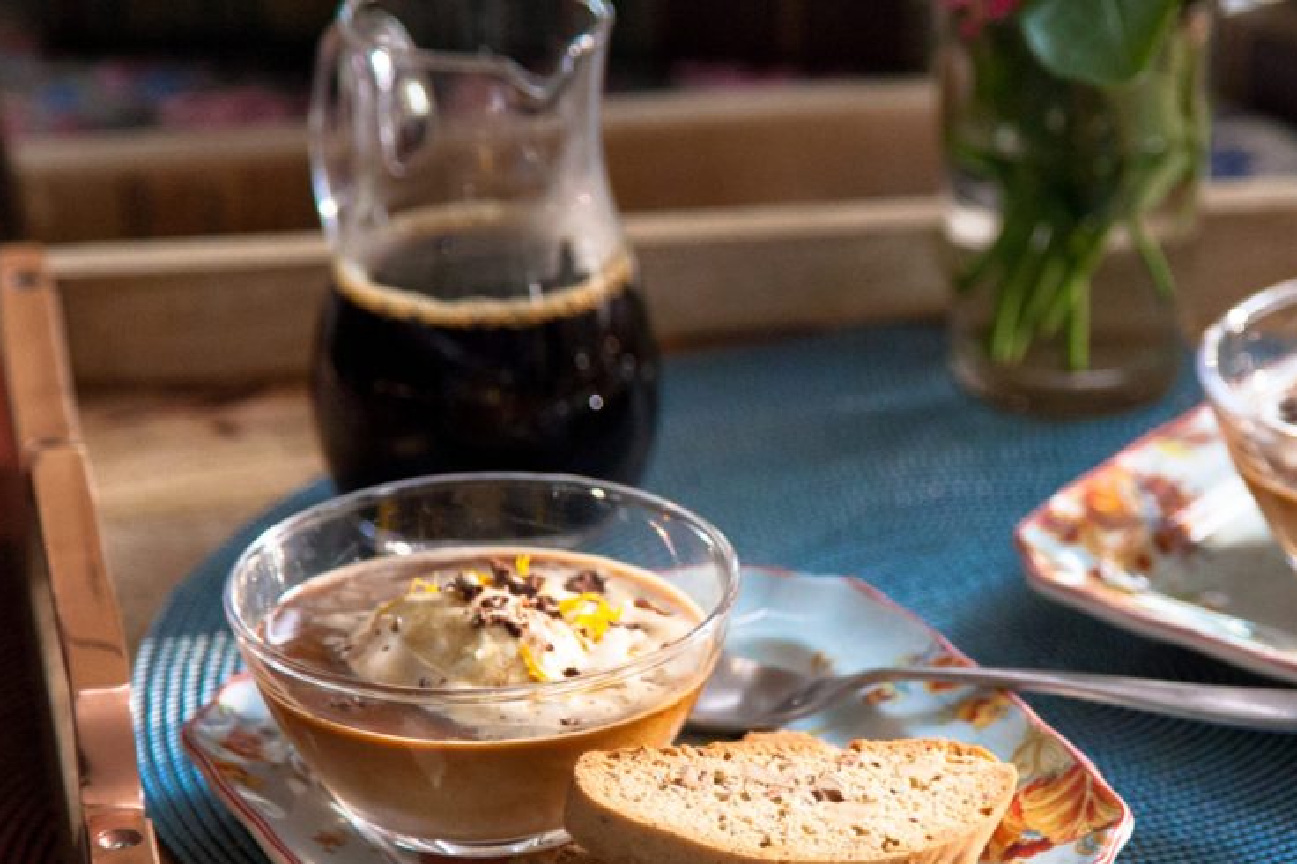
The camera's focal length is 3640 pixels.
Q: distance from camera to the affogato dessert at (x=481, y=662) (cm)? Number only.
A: 69.7
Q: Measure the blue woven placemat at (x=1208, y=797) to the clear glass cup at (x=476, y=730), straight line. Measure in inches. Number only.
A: 6.2
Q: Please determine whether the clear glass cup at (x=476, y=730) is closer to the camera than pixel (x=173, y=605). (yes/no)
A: yes
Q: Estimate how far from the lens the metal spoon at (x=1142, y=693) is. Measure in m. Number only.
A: 0.748
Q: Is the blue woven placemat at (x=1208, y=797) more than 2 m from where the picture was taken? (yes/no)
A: no
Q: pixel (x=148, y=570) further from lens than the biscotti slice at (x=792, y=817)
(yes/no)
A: yes
